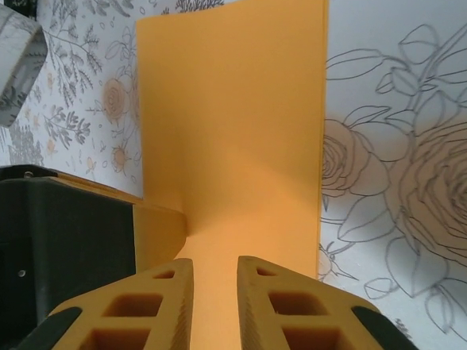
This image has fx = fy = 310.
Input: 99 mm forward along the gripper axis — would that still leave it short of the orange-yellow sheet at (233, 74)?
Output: no
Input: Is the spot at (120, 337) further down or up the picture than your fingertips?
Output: down
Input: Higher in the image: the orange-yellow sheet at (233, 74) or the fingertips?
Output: the orange-yellow sheet at (233, 74)
